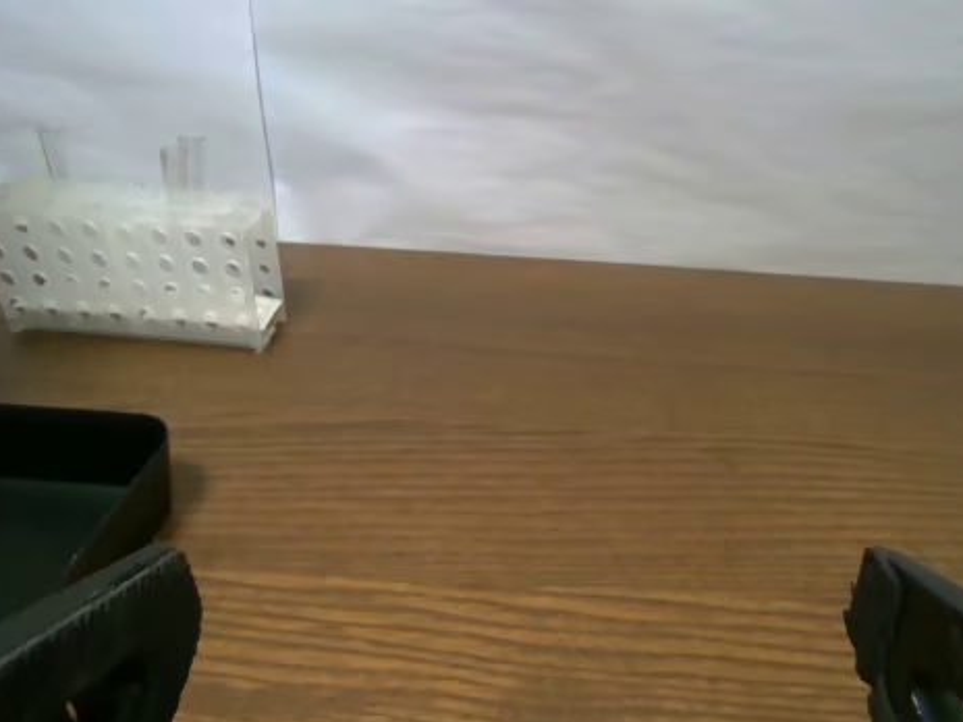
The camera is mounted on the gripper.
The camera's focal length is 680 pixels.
Q: Distance the end effector must still advance to draw level with the black tray at (15,494) (cm)? Return JSON.
A: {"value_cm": 19.0}
Q: On which side, left or right, of the fingers is the black tray at (15,494)? Return JSON.
A: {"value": "left"}
